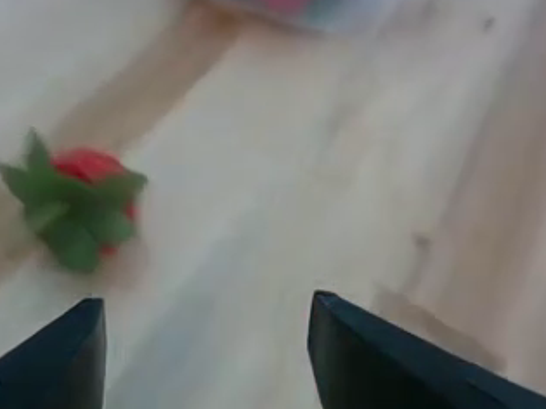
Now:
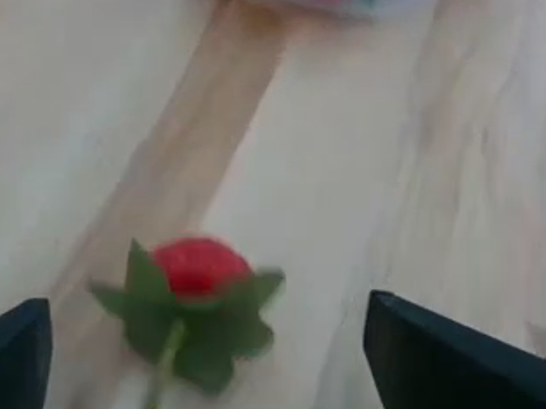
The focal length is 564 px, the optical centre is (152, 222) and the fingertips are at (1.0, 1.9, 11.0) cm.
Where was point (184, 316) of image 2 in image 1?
[67, 200]
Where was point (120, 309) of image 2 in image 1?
[18, 189]
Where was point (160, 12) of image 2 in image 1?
[136, 3]
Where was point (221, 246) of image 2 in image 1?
[107, 157]
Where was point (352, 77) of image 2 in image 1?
[286, 76]
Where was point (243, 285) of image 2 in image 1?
[112, 179]
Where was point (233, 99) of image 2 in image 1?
[176, 76]
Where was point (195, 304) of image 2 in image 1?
[72, 187]
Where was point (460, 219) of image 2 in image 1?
[345, 196]
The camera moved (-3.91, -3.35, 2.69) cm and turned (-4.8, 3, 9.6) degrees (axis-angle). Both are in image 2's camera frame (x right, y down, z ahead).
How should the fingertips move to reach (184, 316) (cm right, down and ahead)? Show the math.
Match in image 1: (67, 200)
Lens distortion: small
With the camera's turn undone = (67, 200) rotated by (4.8, -3, -9.6) degrees = (30, 169)
Parallax in x = 30 - 184 = -154 px
Pixels from centre = 30 - 152 = -122 px
Depth = (focal length * move right - pixels from centre * move ahead) / parallax = (564 * (-3.91) - (-122) * 2.69) / (-154) = (-2205.24 - (-328.18)) / (-154) = -1877.06 / (-154) = 12.2 cm
Right of the camera = (x - centre x) * depth / focal length = (184 - 152) * 12.2 / 564 = 0.7 cm
Down from the camera = (y - centre y) * depth / focal length = (316 - 222) * 12.2 / 564 = 2.0 cm
From the fingertips = (right, down, depth) - fingertips = (0.7, 2.0, 12.2) - (1.0, 1.9, 11.0) = (-0.3, 0.1, 1.2) cm
If I closed now, would that point be between the fingertips? maybe
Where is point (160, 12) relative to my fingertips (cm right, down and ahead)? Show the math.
Match in image 1: (136, 3)
Lens distortion: small
With the camera's turn undone = (136, 3) rotated by (4.8, -3, -9.6) degrees = (63, -46)
Parallax in x = 63 - 160 = -97 px
Pixels from centre = 63 - 152 = -89 px
Depth = (focal length * move right - pixels from centre * move ahead) / parallax = (564 * (-3.91) - (-89) * 2.69) / (-97) = (-2205.24 - (-239.41)) / (-97) = -1965.83 / (-97) = 20.3 cm
Right of the camera = (x - centre x) * depth / focal length = (160 - 152) * 20.3 / 564 = 0.3 cm
Down from the camera = (y - centre y) * depth / focal length = (12 - 222) * 20.3 / 564 = -7.6 cm
From the fingertips = (right, down, depth) - fingertips = (0.3, -7.6, 20.3) - (1.0, 1.9, 11.0) = (-0.7, -9.5, 9.3) cm
If I closed now, would that point be between the fingertips? no
